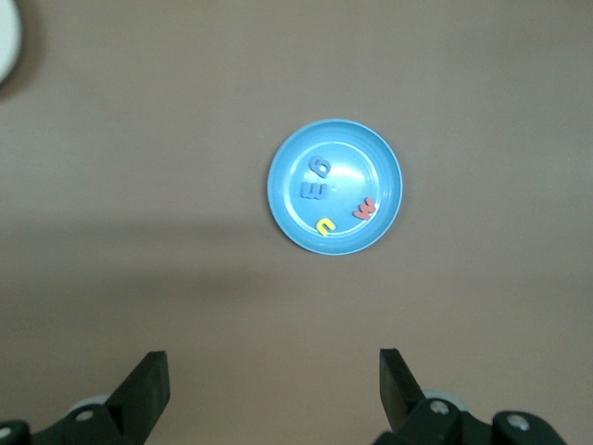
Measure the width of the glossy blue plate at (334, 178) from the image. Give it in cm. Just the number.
19.7
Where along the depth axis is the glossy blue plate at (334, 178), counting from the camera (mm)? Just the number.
540
